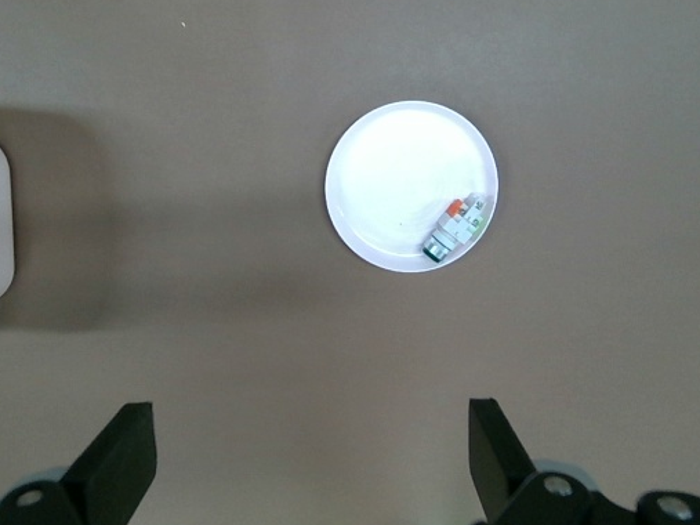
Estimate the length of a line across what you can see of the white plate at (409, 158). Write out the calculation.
Actual size ≈ 18.3 cm
Edges: (326, 186), (497, 186)
Size in pixels = 497 - 326 = 171 px
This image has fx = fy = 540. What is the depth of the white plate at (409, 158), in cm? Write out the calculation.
Depth = focal length · actual size / size in pixels = 540 · 18.3 / 171 = 57.8 cm
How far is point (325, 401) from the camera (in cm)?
63.2
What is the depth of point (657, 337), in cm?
61.1
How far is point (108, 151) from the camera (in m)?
0.59
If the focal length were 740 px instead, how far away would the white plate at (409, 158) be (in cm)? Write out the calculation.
Depth = focal length · actual size / size in pixels = 740 · 18.3 / 171 = 79.2 cm
